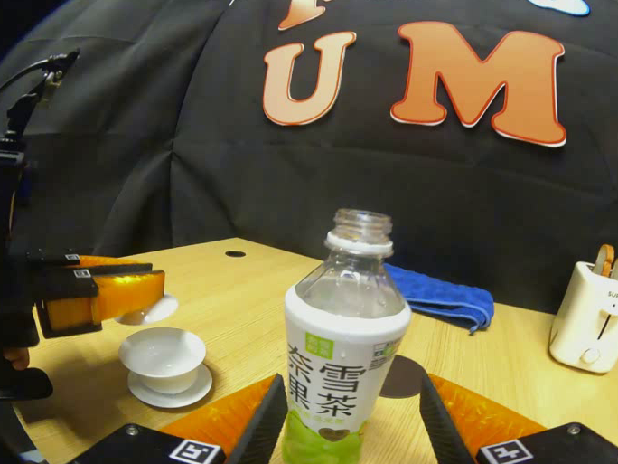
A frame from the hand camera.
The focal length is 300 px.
How far into the scene is pixel [536, 137], counting from the camera (m)?
0.388 meters
Range to the lid near [153, 312] (m)?
0.213 meters
What's the z-distance of pixel [159, 290] from the camera (m)?
0.223 meters
